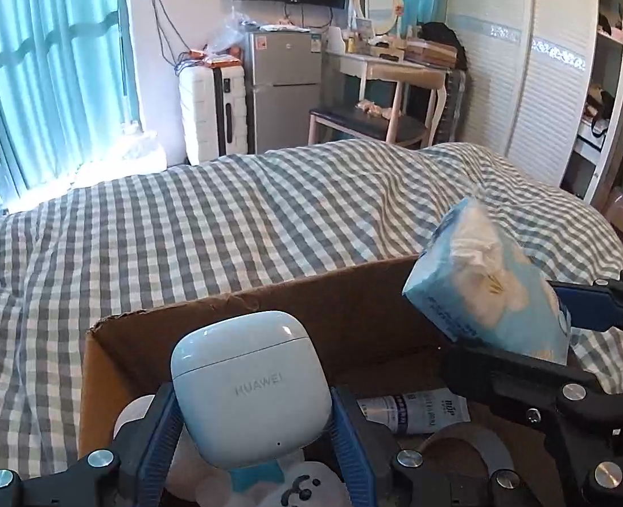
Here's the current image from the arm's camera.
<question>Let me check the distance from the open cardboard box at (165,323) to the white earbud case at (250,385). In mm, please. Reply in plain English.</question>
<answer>The open cardboard box at (165,323) and the white earbud case at (250,385) are 60 mm apart.</answer>
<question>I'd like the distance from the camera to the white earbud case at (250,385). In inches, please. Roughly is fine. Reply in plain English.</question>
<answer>The z-distance from the camera to the white earbud case at (250,385) is 4 in.</answer>
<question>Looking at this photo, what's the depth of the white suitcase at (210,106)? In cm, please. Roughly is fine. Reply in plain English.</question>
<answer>Along the camera's viewing axis, the white suitcase at (210,106) is 157 cm out.</answer>
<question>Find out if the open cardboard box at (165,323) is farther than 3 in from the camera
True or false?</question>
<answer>True.</answer>
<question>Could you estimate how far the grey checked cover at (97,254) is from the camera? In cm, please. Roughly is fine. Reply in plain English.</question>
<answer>From where the picture was taken, the grey checked cover at (97,254) is about 29 cm away.</answer>
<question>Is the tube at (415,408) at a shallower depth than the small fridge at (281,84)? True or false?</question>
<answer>True.</answer>
